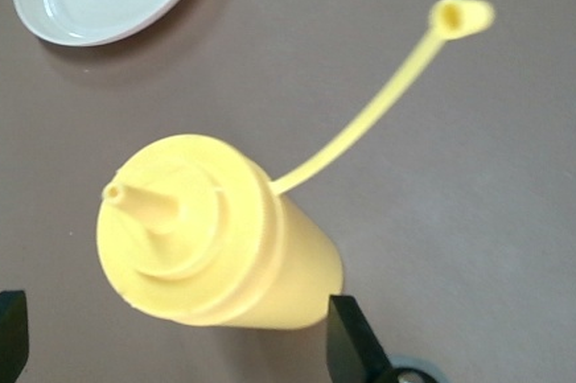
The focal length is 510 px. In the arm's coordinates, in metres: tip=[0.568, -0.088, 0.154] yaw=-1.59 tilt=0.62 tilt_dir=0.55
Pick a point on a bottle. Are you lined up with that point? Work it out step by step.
Bottle: pixel (213, 233)
Where the gripper would land if it went straight down: (182, 306)
Error right in the picture ≈ 0.018 m
Error up in the picture ≈ 0.019 m
Picture right, in the arm's axes = (cos(yaw), sin(yaw)) = (cos(-1.59), sin(-1.59)) = (-0.019, -1.000)
Picture up, in the arm's axes = (-sin(yaw), cos(yaw)) = (1.000, -0.019)
Move = error right * picture right + error up * picture up = 0.018 * (-0.019, -1.000) + 0.019 * (1.000, -0.019) = (0.019, -0.018) m
Target = tip + move = (0.568, -0.088) + (0.019, -0.018) = (0.587, -0.106) m
Length of the move = sqrt(0.019^2 + (-0.018)^2) = 0.026 m
Lined up (within 0.02 m)? 0.026 >= 0.02, so no
